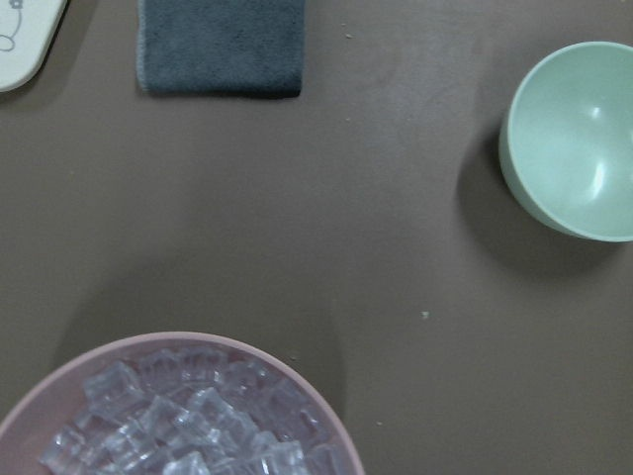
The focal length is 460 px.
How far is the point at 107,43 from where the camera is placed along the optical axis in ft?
1.152

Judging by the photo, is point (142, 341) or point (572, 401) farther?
point (572, 401)

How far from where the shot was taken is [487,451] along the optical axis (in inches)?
12.70

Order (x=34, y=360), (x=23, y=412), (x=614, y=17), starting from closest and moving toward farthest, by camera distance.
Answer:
(x=23, y=412) → (x=34, y=360) → (x=614, y=17)

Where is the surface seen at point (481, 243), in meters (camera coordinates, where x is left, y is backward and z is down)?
(-0.122, -0.342, 0.006)

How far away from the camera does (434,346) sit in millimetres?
331

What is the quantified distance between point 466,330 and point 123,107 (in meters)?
0.304

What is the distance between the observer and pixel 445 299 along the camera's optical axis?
0.336m

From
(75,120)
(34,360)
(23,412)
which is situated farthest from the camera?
(75,120)

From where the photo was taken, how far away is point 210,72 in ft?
1.109

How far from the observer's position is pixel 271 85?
34.1 cm

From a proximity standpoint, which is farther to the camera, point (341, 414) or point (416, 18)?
point (416, 18)

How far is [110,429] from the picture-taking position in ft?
0.854

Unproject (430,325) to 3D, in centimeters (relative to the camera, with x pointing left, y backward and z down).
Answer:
(-8.2, -33.3, 6.5)

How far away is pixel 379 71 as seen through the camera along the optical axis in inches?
14.03

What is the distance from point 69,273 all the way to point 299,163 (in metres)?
0.184

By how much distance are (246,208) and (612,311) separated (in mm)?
282

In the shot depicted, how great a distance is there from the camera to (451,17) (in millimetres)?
364

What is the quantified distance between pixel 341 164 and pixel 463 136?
0.318 ft

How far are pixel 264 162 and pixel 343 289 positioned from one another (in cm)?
11.1

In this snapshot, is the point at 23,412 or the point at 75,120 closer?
the point at 23,412

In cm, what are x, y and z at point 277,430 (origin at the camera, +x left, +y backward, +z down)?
(2.3, -26.2, 11.2)

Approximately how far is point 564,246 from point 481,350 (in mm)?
101
